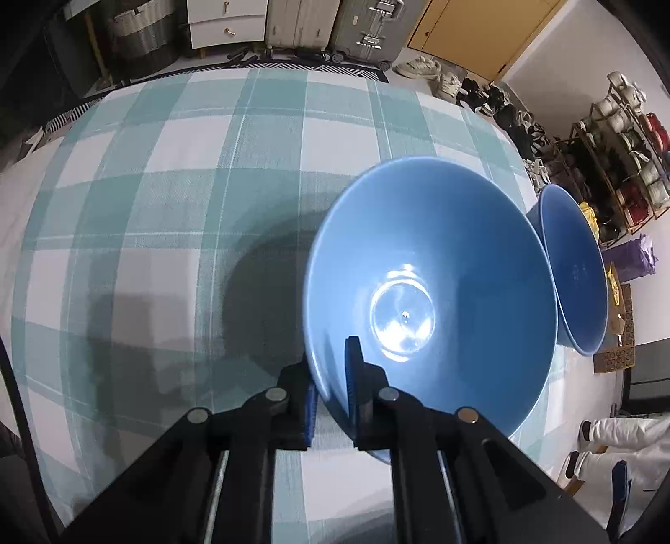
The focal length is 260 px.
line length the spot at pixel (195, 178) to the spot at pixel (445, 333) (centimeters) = 23.8
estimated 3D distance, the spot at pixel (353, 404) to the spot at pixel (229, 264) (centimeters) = 13.8
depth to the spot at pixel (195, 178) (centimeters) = 18.7
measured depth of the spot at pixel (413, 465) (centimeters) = 4.8
